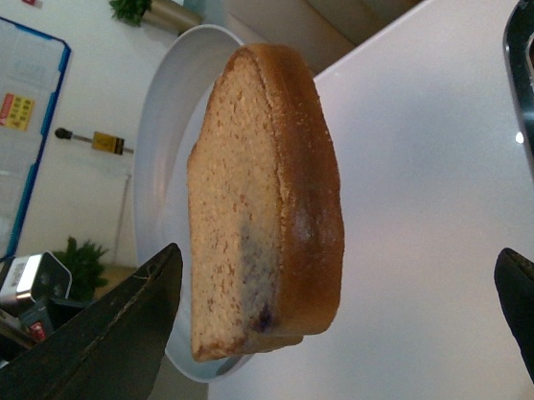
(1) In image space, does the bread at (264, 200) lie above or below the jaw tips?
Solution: above
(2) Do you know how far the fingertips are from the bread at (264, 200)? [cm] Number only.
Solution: 2.6
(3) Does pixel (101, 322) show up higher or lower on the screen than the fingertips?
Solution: lower
